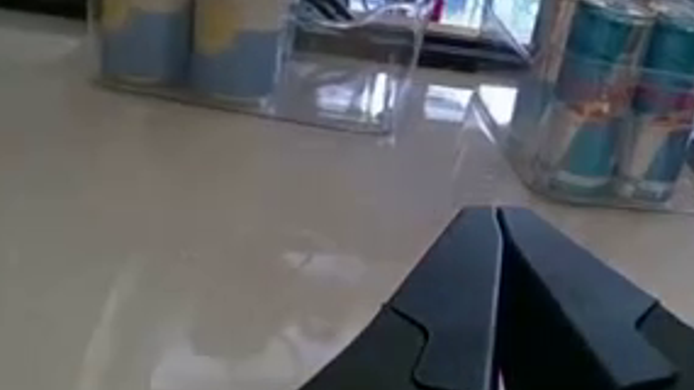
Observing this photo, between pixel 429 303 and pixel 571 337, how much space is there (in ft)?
0.046

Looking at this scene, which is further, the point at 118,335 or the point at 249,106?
the point at 249,106

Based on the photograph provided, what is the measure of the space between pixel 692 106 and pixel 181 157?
13.54 inches

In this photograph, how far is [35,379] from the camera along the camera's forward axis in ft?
1.075

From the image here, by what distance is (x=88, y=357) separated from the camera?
34.2 cm

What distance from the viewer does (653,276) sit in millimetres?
470

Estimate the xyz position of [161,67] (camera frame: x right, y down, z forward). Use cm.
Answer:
(-13.4, -9.5, 58.9)

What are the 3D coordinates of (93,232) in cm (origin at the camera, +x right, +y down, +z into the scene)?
(-12.7, 1.8, 42.0)

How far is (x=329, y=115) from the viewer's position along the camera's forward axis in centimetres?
59.6

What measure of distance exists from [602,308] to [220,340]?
1.002 feet

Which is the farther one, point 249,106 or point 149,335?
point 249,106

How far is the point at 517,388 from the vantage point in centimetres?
9.1

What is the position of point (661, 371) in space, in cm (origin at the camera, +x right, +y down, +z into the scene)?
(2.5, 1.4, 6.2)

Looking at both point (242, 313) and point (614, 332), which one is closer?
point (614, 332)

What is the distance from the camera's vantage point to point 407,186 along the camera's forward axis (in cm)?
52.0

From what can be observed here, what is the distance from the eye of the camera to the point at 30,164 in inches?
18.44

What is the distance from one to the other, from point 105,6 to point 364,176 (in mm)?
225

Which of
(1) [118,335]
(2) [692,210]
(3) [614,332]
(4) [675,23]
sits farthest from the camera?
(2) [692,210]

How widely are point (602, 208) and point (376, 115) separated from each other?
18.4cm

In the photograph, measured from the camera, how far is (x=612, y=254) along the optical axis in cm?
48.6

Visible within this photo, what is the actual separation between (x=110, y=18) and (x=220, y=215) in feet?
0.679

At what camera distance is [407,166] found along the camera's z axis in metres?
0.546

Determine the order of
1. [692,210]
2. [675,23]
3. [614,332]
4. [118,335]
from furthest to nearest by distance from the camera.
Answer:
[692,210]
[675,23]
[118,335]
[614,332]
